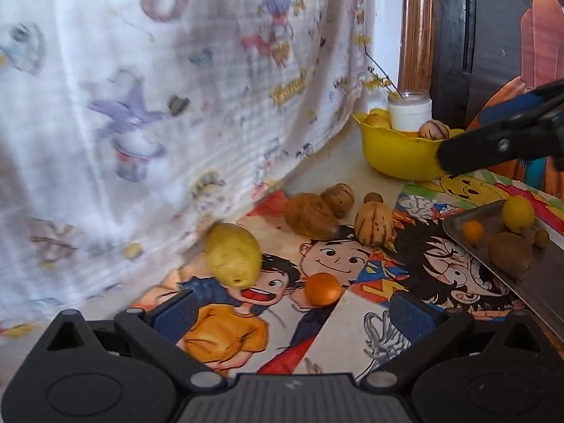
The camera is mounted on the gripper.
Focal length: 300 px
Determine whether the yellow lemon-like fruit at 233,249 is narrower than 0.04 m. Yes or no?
No
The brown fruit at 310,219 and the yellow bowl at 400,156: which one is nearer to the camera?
The brown fruit is nearer.
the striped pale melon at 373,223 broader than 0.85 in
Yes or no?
Yes
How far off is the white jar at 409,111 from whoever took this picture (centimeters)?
The white jar at 409,111 sits about 46.5 cm away.
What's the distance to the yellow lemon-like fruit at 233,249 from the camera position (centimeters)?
Somewhere near 26.4 cm.
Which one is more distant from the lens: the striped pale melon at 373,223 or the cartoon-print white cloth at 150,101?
The striped pale melon sits farther back.
